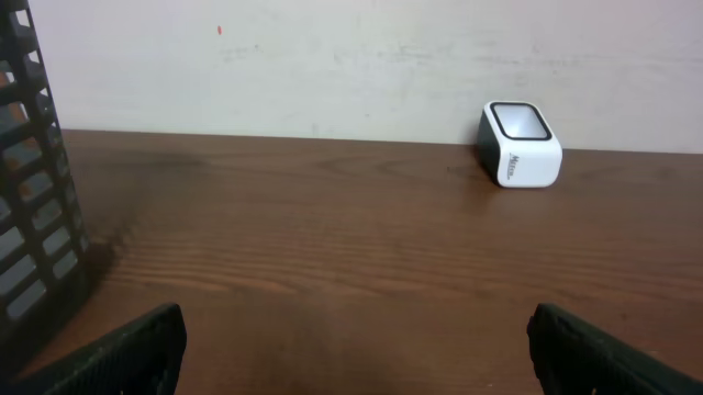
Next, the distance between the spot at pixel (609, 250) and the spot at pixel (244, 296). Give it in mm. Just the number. 388
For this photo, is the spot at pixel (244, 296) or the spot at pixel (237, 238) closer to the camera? spot at pixel (244, 296)
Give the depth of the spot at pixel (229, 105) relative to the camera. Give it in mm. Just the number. 600
